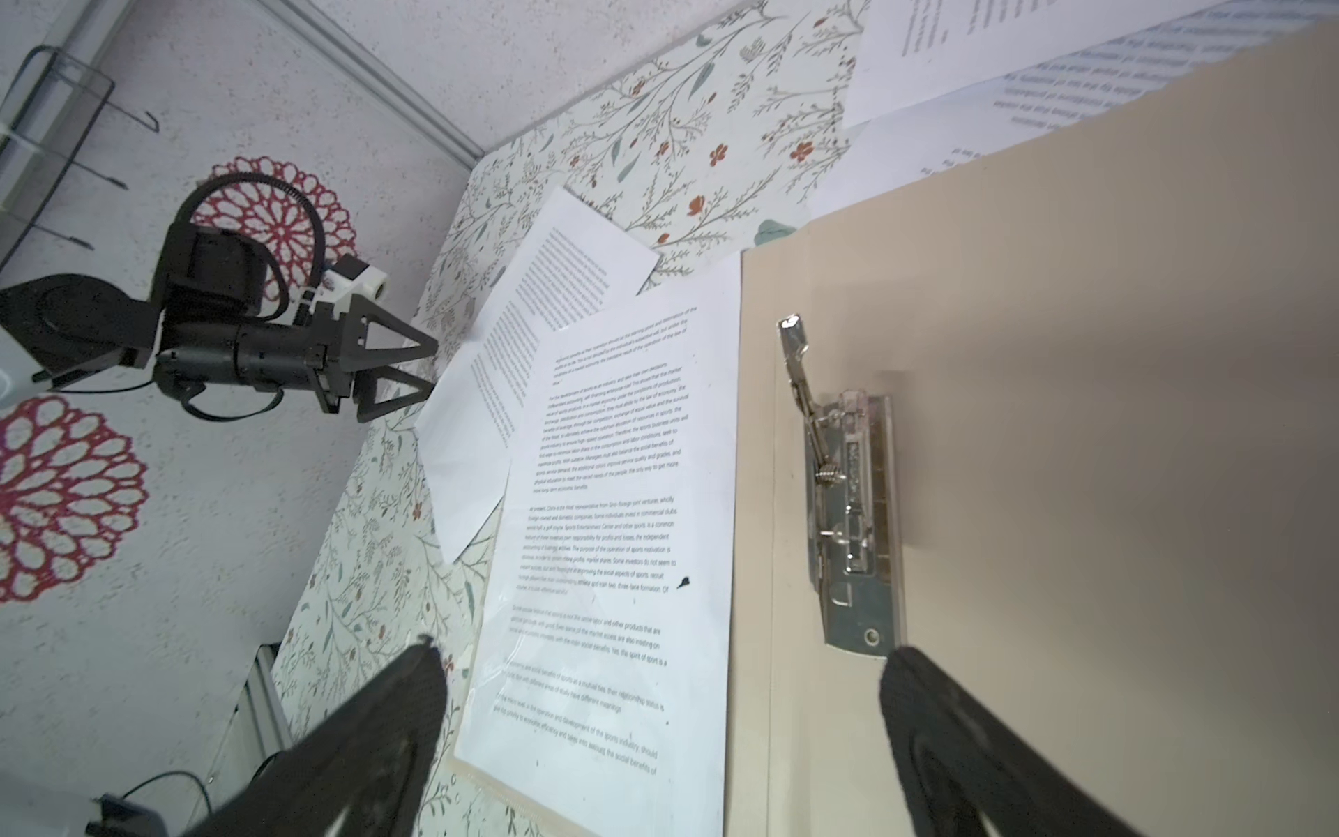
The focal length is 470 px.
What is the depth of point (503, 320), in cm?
48.0
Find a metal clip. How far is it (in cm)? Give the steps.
Location: (848, 428)
Edge pixels: (806, 489), (894, 478)
Span in pixels = √((894 − 806)² + (489 − 478)²) = 89 px
Actual span ≈ 3.7 cm
Distance from the camera = focal length × actual span ÷ span in pixels = 470 × 3.7 ÷ 89 = 19.5 cm
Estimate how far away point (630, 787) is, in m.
0.227
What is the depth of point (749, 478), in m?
0.239
